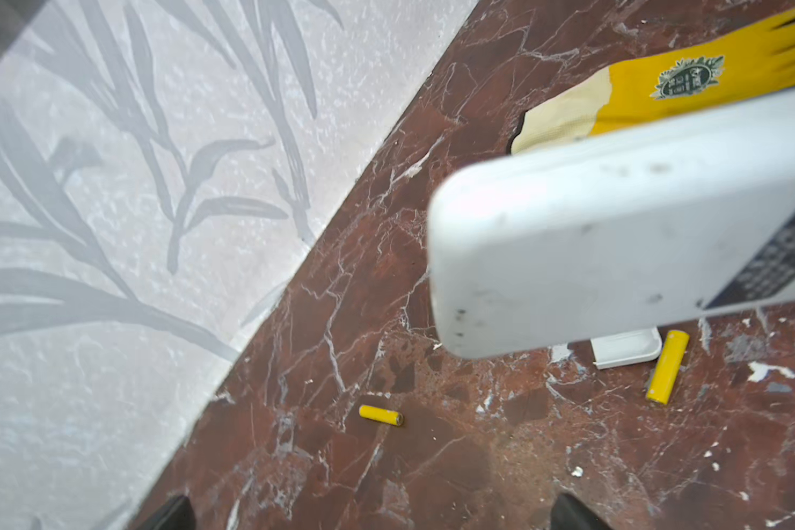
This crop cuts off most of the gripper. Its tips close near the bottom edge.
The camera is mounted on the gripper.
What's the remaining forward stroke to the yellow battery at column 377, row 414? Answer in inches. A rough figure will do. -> 7
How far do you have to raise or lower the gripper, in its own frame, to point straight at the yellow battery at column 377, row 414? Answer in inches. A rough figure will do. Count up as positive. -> -5
